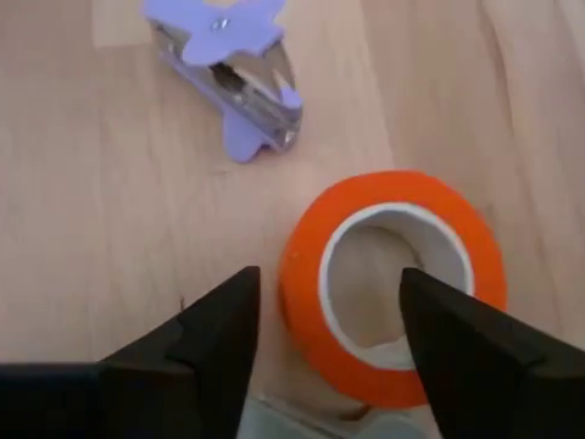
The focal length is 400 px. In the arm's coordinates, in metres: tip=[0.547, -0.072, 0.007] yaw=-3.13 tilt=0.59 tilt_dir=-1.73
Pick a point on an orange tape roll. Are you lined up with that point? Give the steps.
Orange tape roll: pixel (401, 201)
Going straight down, the gripper lands at: (325, 288)
Gap right in the picture ≈ 0.017 m
Gap up in the picture ≈ 0.022 m
Picture right, in the arm's axes = (cos(yaw), sin(yaw)) = (cos(-3.13), sin(-3.13)) = (-1.000, -0.012)
Picture up, in the arm's axes = (-sin(yaw), cos(yaw)) = (0.012, -1.000)
Move = gap right · picture right + gap up · picture up = 0.017 · (-1.000, -0.012) + 0.022 · (0.012, -1.000) = (-0.017, -0.022) m
New position = tip + move = (0.547, -0.072) + (-0.017, -0.022) = (0.530, -0.094) m
Length of the move = √((-0.017)² + (-0.022)²) = 0.028 m
Lined up (within 0.02 m)? 0.028 ≥ 0.02, so no
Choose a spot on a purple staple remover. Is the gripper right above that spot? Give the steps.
Purple staple remover: pixel (219, 42)
Going straight down, the gripper lands at: (325, 288)
Gap right in the picture ≈ -0.032 m
Gap up in the picture ≈ 0.055 m
Picture right, in the arm's axes = (cos(yaw), sin(yaw)) = (cos(-3.13), sin(-3.13)) = (-1.000, -0.012)
Picture up, in the arm's axes = (-sin(yaw), cos(yaw)) = (0.012, -1.000)
Move = gap right · picture right + gap up · picture up = -0.032 · (-1.000, -0.012) + 0.055 · (0.012, -1.000) = (0.033, -0.055) m
New position = tip + move = (0.547, -0.072) + (0.033, -0.055) = (0.580, -0.127) m
Length of the move = √(0.033² + (-0.055)²) = 0.064 m
Lined up (within 0.02 m)? 0.064 ≥ 0.02, so no
